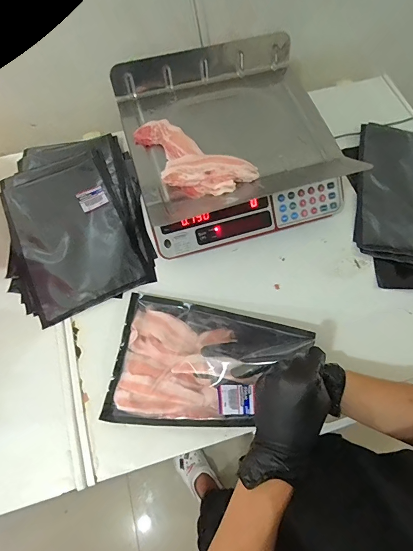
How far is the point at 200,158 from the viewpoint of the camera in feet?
1.819

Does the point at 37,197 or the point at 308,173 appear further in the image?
the point at 37,197

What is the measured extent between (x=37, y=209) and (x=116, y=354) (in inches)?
12.98

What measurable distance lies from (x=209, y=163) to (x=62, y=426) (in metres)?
0.462

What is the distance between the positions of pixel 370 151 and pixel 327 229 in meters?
0.177

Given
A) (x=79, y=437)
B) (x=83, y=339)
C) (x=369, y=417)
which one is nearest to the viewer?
(x=369, y=417)

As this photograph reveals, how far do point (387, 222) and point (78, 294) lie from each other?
0.570 meters

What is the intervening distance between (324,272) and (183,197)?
0.941 ft

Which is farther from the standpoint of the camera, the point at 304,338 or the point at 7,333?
the point at 7,333

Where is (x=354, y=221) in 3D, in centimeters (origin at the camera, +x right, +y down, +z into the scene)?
(27.5, -10.0, 62.7)

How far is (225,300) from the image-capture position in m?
0.589

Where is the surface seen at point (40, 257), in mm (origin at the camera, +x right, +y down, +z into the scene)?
(-300, -33, 610)

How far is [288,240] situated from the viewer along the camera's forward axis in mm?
609

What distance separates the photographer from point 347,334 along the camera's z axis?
576 millimetres

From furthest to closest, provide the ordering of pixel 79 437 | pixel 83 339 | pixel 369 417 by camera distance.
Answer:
pixel 83 339, pixel 79 437, pixel 369 417

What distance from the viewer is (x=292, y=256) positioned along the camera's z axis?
0.611 m

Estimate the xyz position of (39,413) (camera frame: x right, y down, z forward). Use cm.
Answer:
(-25.1, 20.7, 50.9)

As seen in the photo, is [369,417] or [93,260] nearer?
[369,417]

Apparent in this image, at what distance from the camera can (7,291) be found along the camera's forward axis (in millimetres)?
589

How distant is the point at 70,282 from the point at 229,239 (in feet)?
0.941

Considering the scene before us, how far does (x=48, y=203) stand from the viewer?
0.656 m

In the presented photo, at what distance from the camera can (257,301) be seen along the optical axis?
1.925 feet

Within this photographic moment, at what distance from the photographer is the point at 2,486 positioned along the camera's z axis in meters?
0.481
